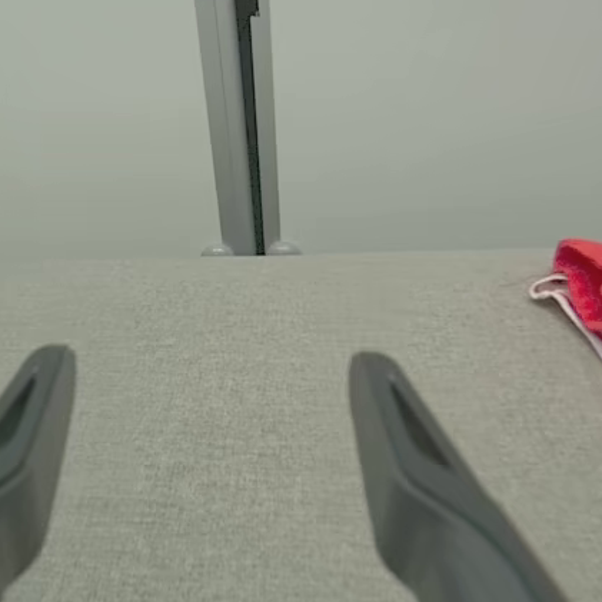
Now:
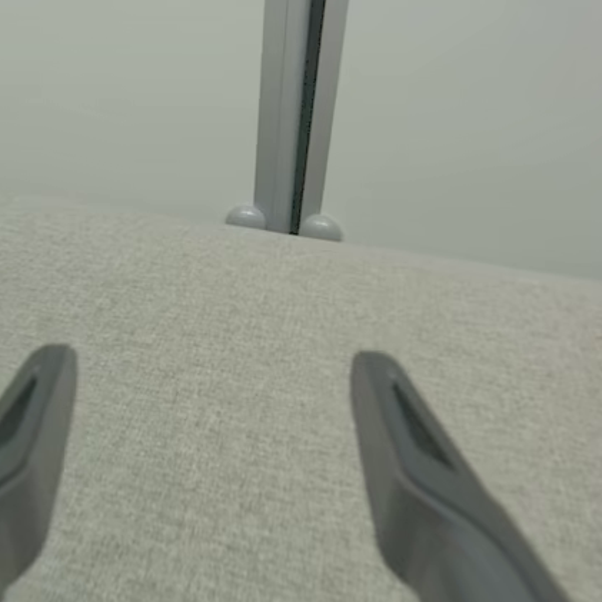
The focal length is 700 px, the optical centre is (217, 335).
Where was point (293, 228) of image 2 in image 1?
[260, 253]
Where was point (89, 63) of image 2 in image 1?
[61, 146]
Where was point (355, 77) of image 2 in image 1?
[288, 122]
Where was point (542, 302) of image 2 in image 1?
[459, 269]
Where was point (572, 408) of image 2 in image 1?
[485, 334]
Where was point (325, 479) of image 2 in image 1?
[316, 405]
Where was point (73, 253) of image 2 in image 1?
[94, 294]
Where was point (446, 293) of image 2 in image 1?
[386, 275]
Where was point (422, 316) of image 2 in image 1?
[370, 293]
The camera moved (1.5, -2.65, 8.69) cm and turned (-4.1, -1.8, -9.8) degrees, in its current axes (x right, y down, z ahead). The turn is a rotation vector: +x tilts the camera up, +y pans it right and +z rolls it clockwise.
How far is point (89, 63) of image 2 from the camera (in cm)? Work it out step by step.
In image 1: (61, 146)
Lens distortion: small
Corrected for the turn = (61, 146) rotated by (4.1, 1.8, 9.8) degrees = (120, 70)
Parallax in x = 120 - 89 = 31 px
Pixels from centre = 120 - 217 = -97 px
Depth = (focal length * move right - pixels from centre * move ahead) / parallax = (700 * 1.5 - (-97) * 8.69) / 31 = (1050 - (-842.93)) / 31 = 1892.93 / 31 = 61.1 cm
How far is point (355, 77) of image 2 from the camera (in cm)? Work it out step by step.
In image 1: (288, 122)
Lens distortion: small
Corrected for the turn = (288, 122) rotated by (4.1, 1.8, 9.8) degrees = (353, 83)
Parallax in y = 83 - 77 = 6 px, too small to triangulate
Estimated depth: about 56.9 cm
